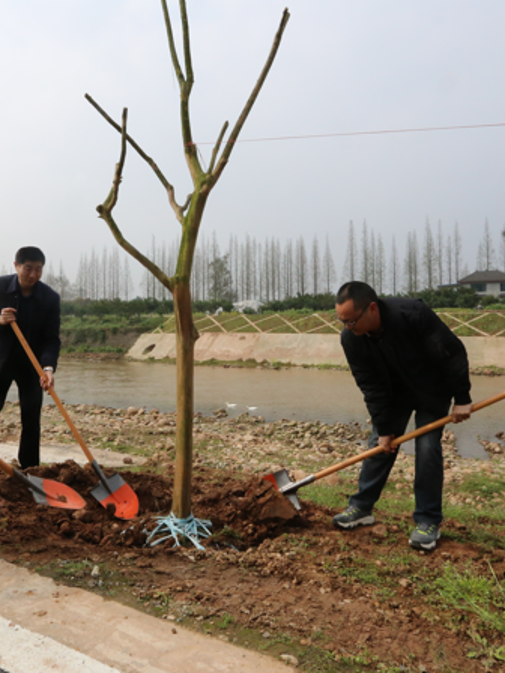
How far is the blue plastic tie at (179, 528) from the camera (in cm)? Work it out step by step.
Opposite edges: (153, 530), (211, 534)
Physical size ≈ 30.8 cm
Apparent size = √((211 - 153)² + (534 - 530)²) = 58 px
Focal length ≈ 560 px
Distance from the camera = focal length · physical size / apparent size = 560 · 30.8 / 58 = 297.4 cm
